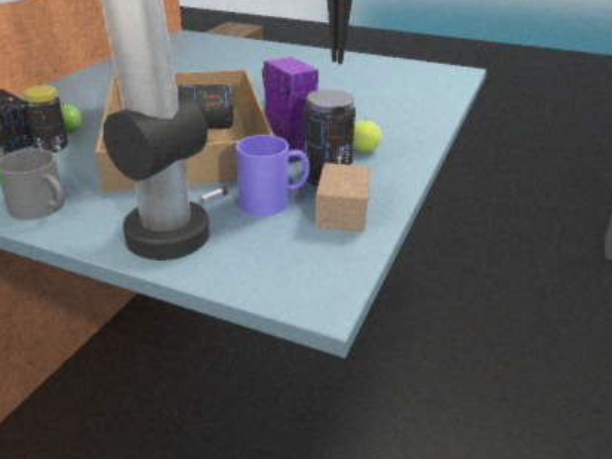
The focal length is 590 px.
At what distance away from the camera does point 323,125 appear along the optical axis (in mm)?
963

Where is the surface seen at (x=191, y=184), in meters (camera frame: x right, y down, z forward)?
(-0.200, -0.081, 1.031)

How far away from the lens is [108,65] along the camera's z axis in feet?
5.22

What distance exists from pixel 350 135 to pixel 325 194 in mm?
153

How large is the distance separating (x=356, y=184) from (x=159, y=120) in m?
0.32

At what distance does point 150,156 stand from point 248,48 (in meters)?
1.11

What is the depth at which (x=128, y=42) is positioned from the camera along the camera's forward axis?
0.70m

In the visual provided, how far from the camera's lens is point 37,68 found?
4.681ft

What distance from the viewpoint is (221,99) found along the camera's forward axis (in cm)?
108.8

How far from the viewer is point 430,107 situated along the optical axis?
53.84 inches

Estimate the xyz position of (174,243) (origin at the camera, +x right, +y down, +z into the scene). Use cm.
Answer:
(-18.4, 1.8, 82.7)

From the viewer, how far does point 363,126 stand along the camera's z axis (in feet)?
3.68

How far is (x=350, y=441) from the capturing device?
62.32 inches
